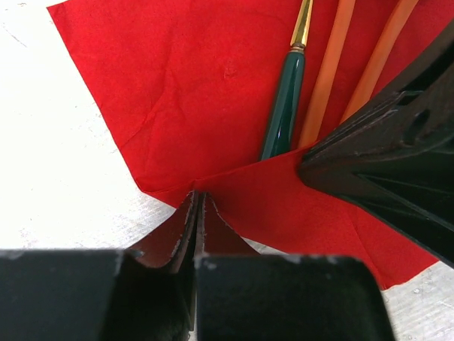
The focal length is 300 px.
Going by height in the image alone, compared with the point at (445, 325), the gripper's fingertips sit higher.
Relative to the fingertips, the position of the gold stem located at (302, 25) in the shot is higher.
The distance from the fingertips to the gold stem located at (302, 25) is 10 centimeters.
